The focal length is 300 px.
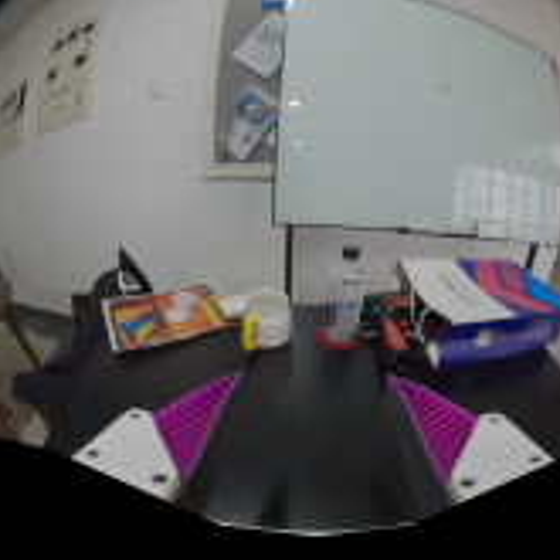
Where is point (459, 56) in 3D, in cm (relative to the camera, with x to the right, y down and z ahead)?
(59.5, -77.9, 65.1)

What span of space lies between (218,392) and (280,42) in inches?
53.54

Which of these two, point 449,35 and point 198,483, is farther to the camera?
point 449,35

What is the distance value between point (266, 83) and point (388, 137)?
63.6cm

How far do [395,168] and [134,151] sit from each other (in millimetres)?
1208

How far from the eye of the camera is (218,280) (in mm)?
1511

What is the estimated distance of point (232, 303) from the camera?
2.118 feet

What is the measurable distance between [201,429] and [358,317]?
1.508ft

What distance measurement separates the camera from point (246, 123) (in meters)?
1.157

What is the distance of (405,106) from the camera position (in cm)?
74.9

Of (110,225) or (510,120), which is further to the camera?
(110,225)

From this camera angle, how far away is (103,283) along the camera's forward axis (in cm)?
82.8

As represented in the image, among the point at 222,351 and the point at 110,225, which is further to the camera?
the point at 110,225

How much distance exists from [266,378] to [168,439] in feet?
1.330

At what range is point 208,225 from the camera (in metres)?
1.393

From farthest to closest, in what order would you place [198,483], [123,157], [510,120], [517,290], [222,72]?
[123,157] → [222,72] → [510,120] → [517,290] → [198,483]

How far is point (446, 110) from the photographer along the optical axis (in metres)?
0.734

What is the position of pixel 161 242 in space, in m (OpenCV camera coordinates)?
(-0.621, -0.186, 1.448)

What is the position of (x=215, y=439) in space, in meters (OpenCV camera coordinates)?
(-0.028, 0.064, 0.106)

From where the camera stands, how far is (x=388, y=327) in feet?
1.735

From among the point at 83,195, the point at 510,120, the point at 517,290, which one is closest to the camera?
the point at 517,290

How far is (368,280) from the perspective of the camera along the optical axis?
1445mm

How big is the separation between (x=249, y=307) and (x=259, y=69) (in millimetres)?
1072
